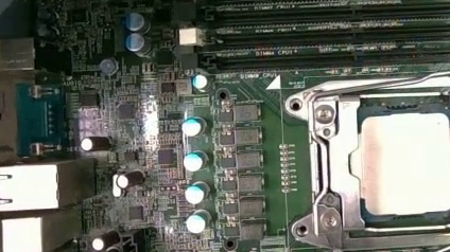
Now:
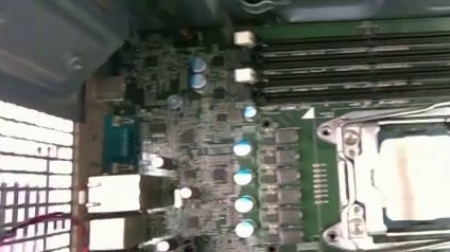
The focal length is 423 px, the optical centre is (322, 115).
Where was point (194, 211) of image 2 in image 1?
[138, 199]
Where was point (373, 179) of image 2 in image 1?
[350, 165]
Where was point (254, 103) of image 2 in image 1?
[205, 70]
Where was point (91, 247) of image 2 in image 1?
[4, 251]
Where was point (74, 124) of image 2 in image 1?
out of view
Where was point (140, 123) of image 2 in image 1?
[67, 93]
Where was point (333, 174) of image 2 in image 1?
[304, 157]
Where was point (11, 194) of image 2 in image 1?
out of view
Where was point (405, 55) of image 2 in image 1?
[397, 11]
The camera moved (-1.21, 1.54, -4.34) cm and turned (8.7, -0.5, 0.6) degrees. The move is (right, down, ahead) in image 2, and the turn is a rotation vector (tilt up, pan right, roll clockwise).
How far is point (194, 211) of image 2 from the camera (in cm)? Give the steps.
In image 1: (138, 199)
Lens distortion: small
Corrected for the turn = (138, 199) rotated by (-8.7, 0.5, -0.6) degrees = (136, 270)
Parallax in y = 270 - 211 = 59 px
Pixels from centre = 270 - 115 = 155 px
Depth = (focal length · move down - pixels from centre · move ahead) / parallax = (423 · 1.54 - 155 · (-4.34)) / 59 = (651.42 - (-672.7)) / 59 = 1324.12 / 59 = 22.4 cm
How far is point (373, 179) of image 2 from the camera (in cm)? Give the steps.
In image 1: (350, 165)
Lens distortion: small
Corrected for the turn = (350, 165) rotated by (-8.7, 0.5, -0.6) degrees = (356, 232)
Parallax in y = 232 - 179 = 53 px
Pixels from centre = 232 - 115 = 117 px
Depth = (focal length · move down - pixels from centre · move ahead) / parallax = (423 · 1.54 - 117 · (-4.34)) / 53 = (651.42 - (-507.78)) / 53 = 1159.2 / 53 = 21.9 cm
